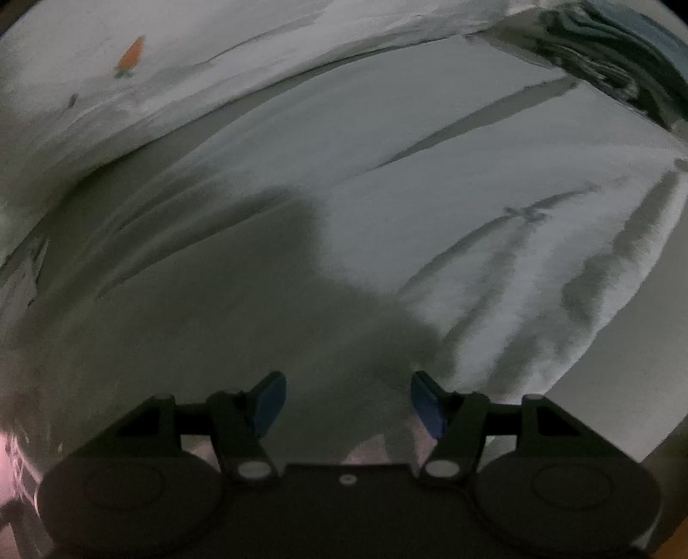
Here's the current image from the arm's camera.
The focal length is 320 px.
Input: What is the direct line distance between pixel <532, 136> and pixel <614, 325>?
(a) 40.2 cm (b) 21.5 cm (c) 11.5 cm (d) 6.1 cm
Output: b
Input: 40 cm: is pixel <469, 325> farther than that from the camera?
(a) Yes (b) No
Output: b
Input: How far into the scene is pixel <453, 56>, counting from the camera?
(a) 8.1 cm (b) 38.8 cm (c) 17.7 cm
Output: b
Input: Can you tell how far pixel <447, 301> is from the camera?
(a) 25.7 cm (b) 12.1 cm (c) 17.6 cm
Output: c
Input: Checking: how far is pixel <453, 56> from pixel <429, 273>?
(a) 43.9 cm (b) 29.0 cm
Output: a
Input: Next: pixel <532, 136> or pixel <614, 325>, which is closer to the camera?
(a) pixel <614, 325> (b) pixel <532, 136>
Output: a
